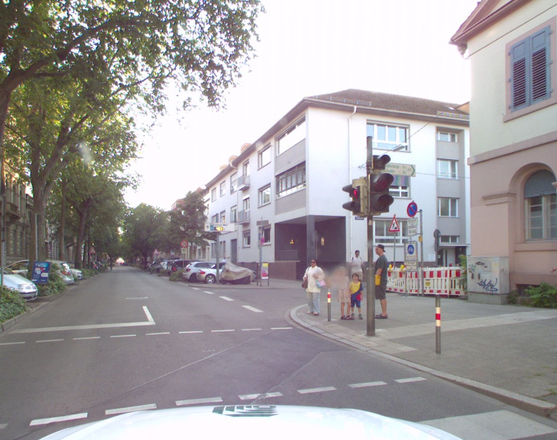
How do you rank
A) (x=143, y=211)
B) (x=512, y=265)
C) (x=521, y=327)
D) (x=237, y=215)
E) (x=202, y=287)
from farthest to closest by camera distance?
(x=143, y=211)
(x=237, y=215)
(x=202, y=287)
(x=512, y=265)
(x=521, y=327)

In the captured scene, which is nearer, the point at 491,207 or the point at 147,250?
the point at 491,207

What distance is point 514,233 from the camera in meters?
12.3

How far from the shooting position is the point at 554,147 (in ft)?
37.2

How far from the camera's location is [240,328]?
835 cm

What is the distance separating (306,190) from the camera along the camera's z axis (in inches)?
949

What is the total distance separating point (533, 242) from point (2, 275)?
15.9m

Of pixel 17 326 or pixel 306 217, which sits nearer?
pixel 17 326

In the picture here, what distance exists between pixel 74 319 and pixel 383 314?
776 cm

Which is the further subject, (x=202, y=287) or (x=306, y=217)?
(x=306, y=217)

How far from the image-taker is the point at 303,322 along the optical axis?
922 cm

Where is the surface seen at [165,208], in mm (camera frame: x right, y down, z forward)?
(-18772, -1820, 62096)

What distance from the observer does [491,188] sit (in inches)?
509

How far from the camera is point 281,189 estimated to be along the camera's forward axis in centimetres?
2811

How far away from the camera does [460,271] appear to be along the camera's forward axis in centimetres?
1409

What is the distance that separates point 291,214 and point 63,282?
14.4 meters

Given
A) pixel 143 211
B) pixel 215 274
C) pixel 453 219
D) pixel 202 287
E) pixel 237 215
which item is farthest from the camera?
pixel 143 211

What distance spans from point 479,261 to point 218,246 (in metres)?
34.5

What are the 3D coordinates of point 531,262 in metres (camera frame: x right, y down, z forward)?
(7.13, 1.25, 11.91)

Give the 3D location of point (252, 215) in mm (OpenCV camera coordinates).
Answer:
(-2414, -348, 33195)

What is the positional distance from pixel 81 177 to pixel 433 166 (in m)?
24.1

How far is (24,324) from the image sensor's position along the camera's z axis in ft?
28.5

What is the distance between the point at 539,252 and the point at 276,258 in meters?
18.3
